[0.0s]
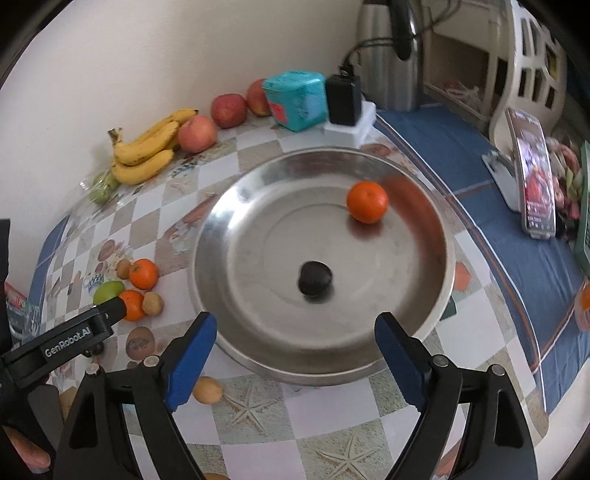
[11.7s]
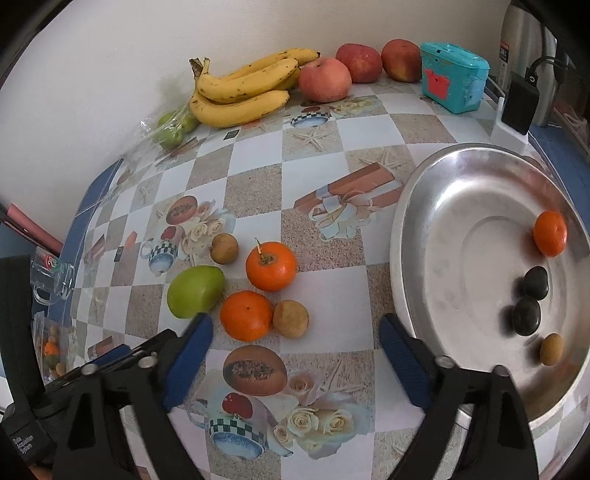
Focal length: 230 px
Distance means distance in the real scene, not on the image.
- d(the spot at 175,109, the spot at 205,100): 142 mm.
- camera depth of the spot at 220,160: 262 mm.
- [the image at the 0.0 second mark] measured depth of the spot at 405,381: 71 mm.
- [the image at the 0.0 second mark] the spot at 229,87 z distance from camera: 375 mm.
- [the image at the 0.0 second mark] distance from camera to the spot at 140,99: 324 mm.
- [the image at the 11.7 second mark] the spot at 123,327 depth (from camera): 207 mm.
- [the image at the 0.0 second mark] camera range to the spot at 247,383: 161 mm.
